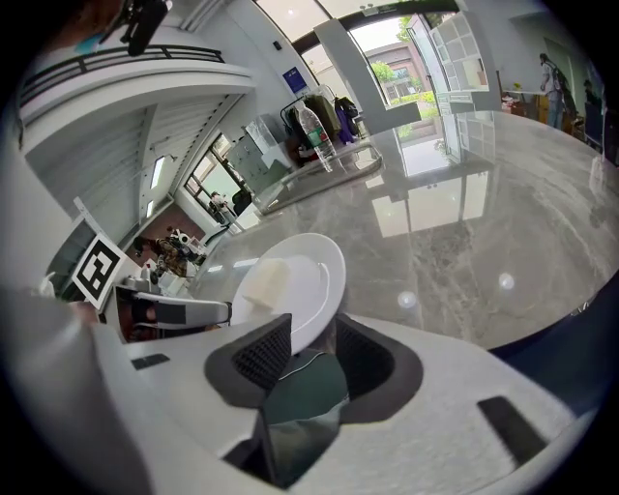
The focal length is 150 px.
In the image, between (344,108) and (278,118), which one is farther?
(278,118)

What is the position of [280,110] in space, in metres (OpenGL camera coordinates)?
(-0.638, 2.585, -2.276)

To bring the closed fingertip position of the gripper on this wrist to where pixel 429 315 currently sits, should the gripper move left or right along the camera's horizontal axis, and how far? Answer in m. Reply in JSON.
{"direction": "right", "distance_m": 0.087}

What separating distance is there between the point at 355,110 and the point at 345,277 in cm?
293.6

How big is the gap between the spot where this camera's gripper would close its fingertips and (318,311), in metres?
0.015

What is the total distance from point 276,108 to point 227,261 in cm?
334.5

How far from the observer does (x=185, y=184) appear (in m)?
4.218

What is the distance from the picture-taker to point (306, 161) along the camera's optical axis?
2.719 m

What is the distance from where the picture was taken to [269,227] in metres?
0.320

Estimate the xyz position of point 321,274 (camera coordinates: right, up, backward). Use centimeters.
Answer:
(0.9, -3.3, -14.3)

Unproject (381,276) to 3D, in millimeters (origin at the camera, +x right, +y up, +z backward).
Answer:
(60, -30, -118)

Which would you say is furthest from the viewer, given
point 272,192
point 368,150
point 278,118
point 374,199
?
point 278,118

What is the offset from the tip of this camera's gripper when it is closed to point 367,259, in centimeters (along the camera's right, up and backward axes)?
(6.1, 3.5, -3.0)

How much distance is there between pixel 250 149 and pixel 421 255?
3.470 meters

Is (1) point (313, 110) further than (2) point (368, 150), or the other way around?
(1) point (313, 110)

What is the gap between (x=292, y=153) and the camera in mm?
2569

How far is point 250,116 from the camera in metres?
2.427

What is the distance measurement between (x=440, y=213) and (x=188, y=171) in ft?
19.743

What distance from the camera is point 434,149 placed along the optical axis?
21.0cm

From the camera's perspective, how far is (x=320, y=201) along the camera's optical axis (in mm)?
279

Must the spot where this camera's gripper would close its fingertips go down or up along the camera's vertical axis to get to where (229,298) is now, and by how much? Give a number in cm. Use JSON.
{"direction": "down", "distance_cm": 4.0}

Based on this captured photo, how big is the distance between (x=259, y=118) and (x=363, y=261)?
3.226 meters

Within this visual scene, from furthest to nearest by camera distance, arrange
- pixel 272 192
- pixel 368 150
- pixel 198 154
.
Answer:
pixel 198 154, pixel 272 192, pixel 368 150

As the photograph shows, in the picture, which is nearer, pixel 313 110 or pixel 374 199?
pixel 374 199

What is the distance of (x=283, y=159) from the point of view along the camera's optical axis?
100.43 inches

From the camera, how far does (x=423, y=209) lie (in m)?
0.140

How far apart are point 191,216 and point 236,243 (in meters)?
6.674
